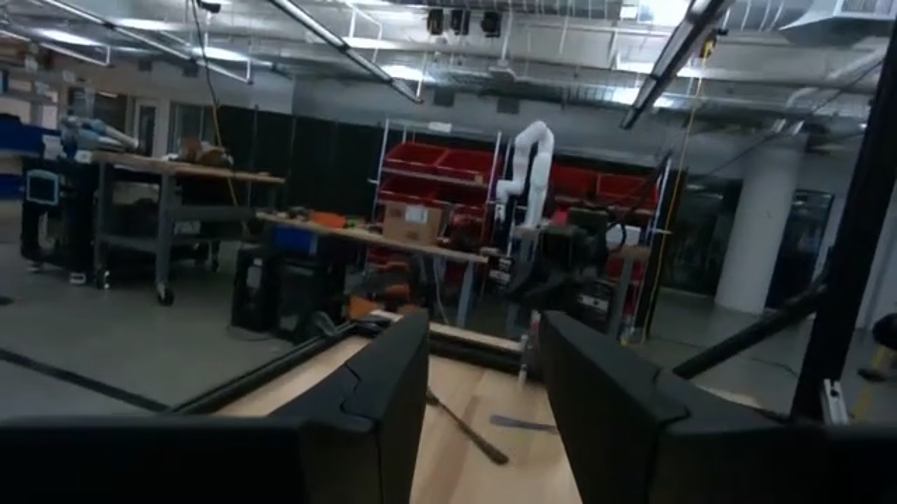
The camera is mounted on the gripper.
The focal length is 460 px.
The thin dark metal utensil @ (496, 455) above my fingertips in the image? No
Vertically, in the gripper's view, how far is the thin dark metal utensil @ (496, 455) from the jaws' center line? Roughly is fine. 33 cm down
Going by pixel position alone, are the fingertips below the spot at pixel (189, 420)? No
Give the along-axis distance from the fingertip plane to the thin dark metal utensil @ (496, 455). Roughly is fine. 30 cm
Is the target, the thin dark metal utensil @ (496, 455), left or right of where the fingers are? Right
